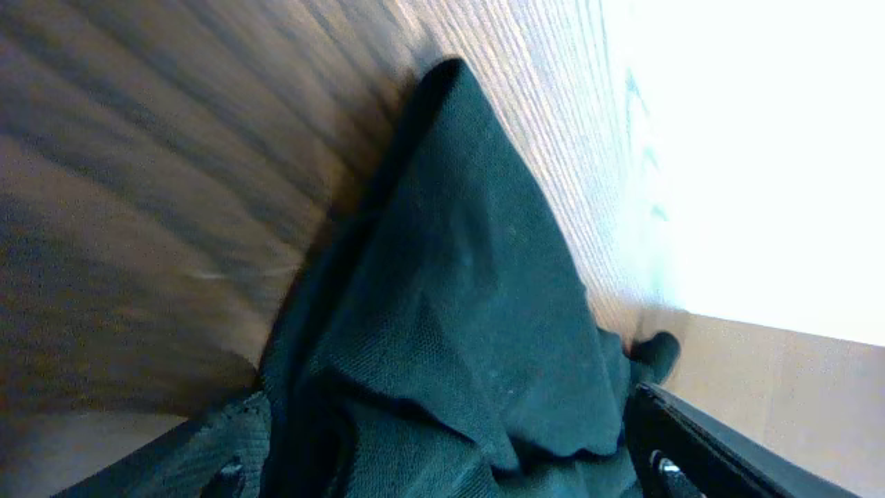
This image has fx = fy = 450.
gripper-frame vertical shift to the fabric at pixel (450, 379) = 0.8 inches down
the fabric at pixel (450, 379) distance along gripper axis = 1.2 inches
